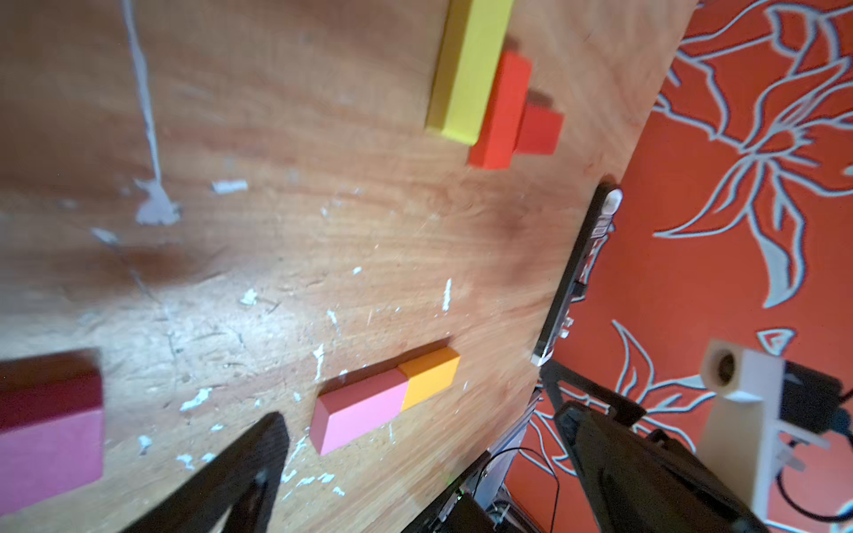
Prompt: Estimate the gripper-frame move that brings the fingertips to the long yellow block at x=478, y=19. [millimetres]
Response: right 21 mm, then up 117 mm, then forward 105 mm

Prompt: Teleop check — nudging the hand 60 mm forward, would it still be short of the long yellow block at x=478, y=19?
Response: yes

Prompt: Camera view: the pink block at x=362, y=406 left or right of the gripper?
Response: left

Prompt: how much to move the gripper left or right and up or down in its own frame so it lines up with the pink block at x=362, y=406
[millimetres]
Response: left 41 mm, then down 67 mm

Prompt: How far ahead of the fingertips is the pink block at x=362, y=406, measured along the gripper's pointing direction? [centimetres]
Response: 6.0 cm

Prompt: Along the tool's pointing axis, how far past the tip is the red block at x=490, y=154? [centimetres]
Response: 12.2 cm

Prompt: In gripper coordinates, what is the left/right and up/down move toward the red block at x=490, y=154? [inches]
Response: right 1.4 in, then up 2.3 in

